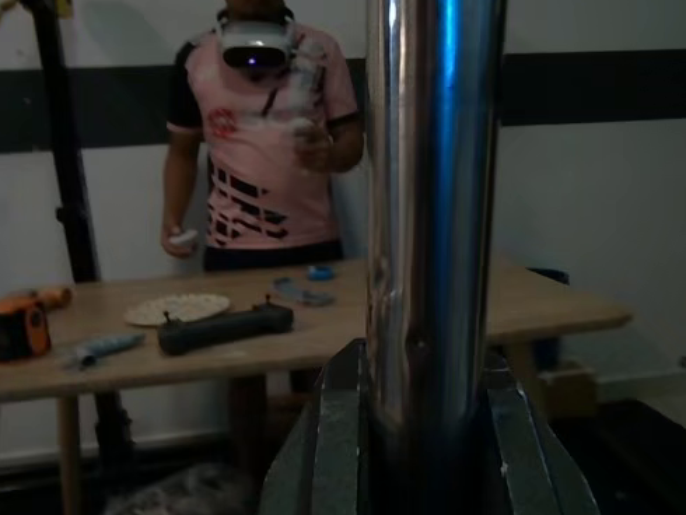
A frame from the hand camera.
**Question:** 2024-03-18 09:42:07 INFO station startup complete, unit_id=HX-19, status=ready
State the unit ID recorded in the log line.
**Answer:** The unit ID is HX-19.

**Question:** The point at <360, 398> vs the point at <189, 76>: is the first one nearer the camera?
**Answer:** yes

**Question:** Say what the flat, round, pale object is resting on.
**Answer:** The flat, round, pale object is resting on the wooden table.

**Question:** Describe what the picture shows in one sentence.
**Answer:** A shiny metal cylinder stands upright between dark gripper jaws in the foreground, while a person with a white headset stands behind a wooden table with several objects on it.

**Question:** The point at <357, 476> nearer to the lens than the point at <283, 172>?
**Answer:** yes

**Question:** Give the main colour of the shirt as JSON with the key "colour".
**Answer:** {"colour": "pink"}

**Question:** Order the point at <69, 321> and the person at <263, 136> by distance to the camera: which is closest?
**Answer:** the point at <69, 321>

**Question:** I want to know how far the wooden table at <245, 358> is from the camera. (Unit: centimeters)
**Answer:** 73.7 cm

